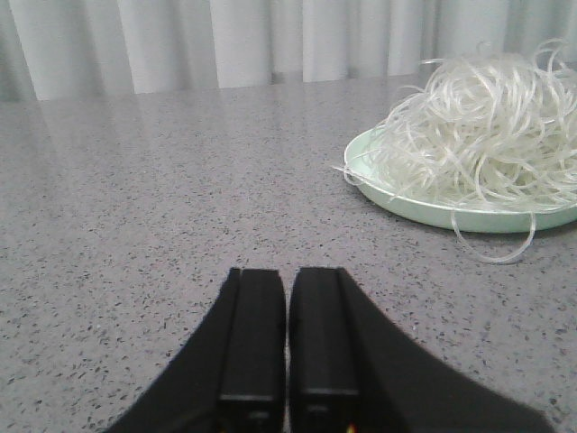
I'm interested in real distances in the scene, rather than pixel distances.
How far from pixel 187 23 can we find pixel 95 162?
34.6 cm

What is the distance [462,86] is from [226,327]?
0.839 feet

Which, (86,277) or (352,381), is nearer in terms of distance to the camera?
(352,381)

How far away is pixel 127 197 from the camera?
35.2 cm

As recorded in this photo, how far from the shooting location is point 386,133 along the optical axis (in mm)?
320

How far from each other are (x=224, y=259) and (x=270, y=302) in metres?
0.17

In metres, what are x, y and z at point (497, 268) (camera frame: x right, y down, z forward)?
(0.111, 0.038, 0.239)

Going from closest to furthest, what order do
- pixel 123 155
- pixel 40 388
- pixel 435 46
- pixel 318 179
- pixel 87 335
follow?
pixel 40 388 < pixel 87 335 < pixel 318 179 < pixel 123 155 < pixel 435 46

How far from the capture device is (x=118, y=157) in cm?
43.8

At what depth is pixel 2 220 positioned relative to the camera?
330 millimetres

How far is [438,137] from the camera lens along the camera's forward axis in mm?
286

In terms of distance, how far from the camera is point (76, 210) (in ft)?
1.10

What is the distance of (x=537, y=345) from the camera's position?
18.9 centimetres

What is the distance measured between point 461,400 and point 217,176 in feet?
1.07

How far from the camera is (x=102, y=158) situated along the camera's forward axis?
1.437 feet

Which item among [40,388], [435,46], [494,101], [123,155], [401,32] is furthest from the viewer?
[435,46]

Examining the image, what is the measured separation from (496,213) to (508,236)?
0.074 ft

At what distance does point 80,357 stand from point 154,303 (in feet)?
0.14

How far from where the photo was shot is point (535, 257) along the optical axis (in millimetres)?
245

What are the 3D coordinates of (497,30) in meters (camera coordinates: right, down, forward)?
(0.306, -0.245, 0.656)

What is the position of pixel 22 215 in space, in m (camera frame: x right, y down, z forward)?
(-0.200, 0.014, 0.335)

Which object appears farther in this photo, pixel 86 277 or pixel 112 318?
pixel 86 277

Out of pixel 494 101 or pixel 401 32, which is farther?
pixel 401 32
